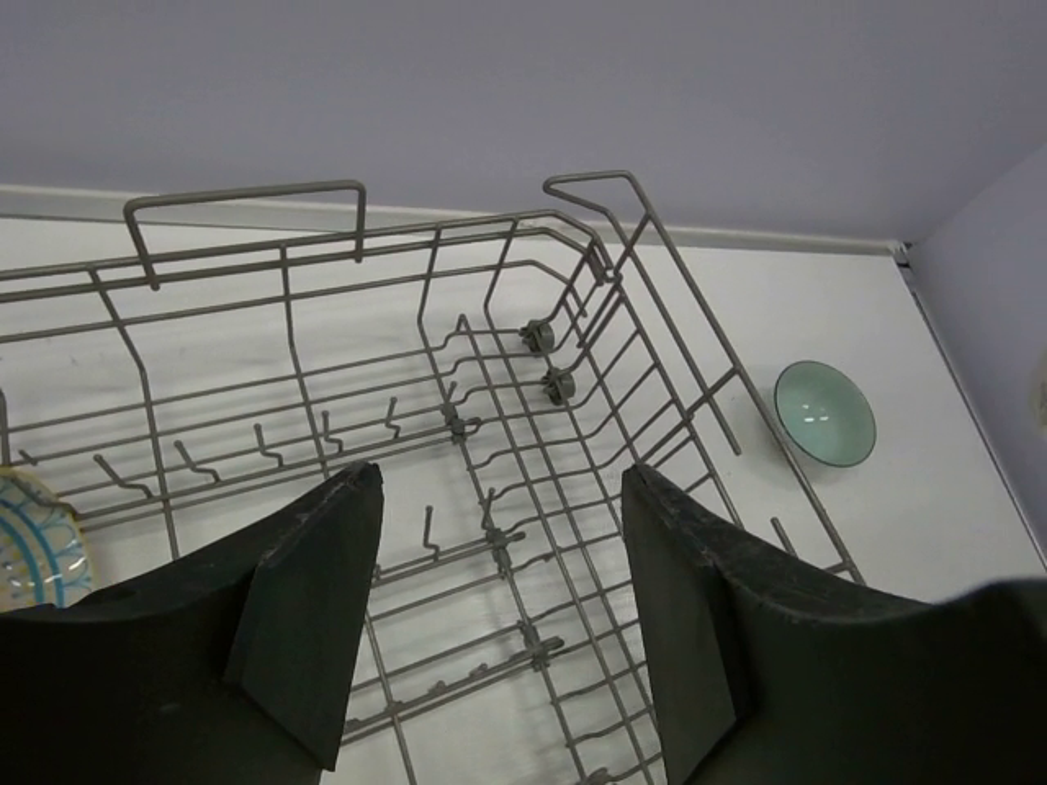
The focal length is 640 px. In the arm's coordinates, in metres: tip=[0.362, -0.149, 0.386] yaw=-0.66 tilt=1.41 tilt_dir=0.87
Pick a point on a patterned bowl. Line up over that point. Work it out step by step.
Patterned bowl: at (44, 565)
Going straight down, the gripper lands at: (380, 663)
Error right in the picture ≈ -0.214 m
Error up in the picture ≈ 0.047 m
Picture right, in the arm's axes = (cos(yaw), sin(yaw)) = (cos(-0.66), sin(-0.66)) = (0.790, -0.613)
Picture up, in the arm's axes = (-sin(yaw), cos(yaw)) = (0.613, 0.790)
Move = error right × picture right + error up × picture up = -0.214 × (0.790, -0.613) + 0.047 × (0.613, 0.790) = (-0.140, 0.168) m
Goal = tip + move = (0.362, -0.149) + (-0.140, 0.168) = (0.222, 0.019) m
Length of the move = √((-0.140)² + 0.168²) = 0.219 m
Lined up to begin with (within 0.02 m)? 0.219 ≥ 0.02, so no
